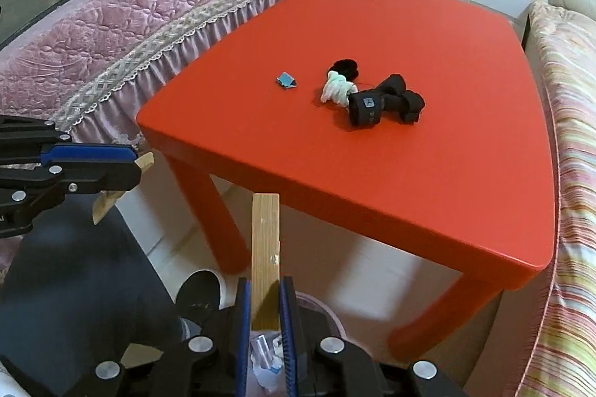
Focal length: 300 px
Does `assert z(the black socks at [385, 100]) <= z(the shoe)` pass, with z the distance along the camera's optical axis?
Yes.
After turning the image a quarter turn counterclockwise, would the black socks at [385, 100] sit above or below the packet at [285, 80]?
Above.
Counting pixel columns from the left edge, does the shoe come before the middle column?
Yes.
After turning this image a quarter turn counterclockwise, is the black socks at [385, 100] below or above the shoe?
Above.
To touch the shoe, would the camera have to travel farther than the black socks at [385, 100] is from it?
Yes.
